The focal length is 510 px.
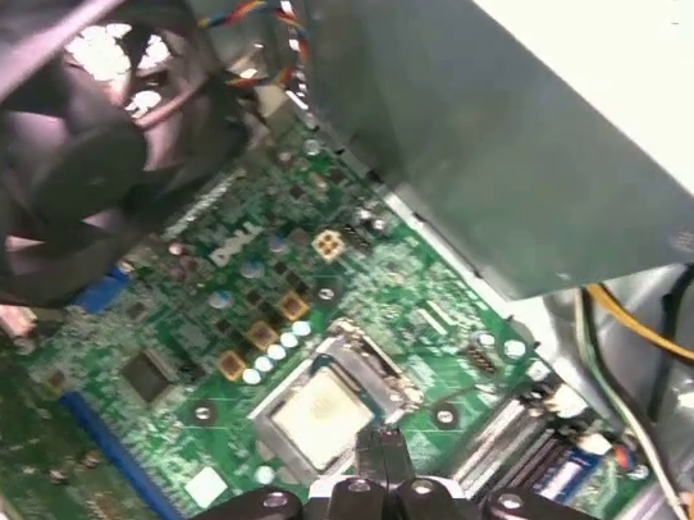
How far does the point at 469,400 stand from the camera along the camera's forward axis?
225 mm

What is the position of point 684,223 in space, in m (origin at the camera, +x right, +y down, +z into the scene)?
(0.069, -0.007, 0.101)

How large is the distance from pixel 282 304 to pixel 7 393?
4.30 inches

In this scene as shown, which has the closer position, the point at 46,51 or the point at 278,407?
the point at 46,51

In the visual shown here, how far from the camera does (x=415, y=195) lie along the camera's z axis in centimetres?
22.8

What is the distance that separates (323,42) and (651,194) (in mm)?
121

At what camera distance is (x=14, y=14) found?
0.097 metres

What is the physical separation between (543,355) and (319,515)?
0.541 feet

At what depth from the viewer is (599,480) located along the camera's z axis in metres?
0.218

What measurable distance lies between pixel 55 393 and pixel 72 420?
16 millimetres

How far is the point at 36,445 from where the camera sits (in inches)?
7.09

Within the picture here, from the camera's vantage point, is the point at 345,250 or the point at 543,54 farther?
the point at 345,250

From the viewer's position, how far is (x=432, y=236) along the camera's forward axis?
0.790ft

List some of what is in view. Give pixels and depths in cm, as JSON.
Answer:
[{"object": "metal-framed socket", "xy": [377, 372], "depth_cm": 22.4}]

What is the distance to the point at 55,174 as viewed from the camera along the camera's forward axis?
12.9 cm

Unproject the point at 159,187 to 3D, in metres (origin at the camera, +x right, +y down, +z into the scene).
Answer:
(-0.068, -0.026, 0.182)

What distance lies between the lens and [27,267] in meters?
0.158

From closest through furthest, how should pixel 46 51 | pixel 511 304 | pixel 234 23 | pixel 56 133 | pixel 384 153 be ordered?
pixel 46 51
pixel 56 133
pixel 234 23
pixel 384 153
pixel 511 304
